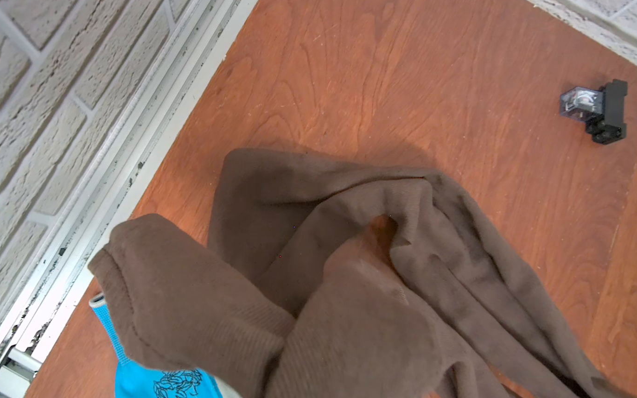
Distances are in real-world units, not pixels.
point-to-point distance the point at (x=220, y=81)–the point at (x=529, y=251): 41 cm
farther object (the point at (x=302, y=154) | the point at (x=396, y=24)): the point at (x=396, y=24)
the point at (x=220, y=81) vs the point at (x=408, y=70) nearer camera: the point at (x=220, y=81)
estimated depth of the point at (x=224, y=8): 40 cm
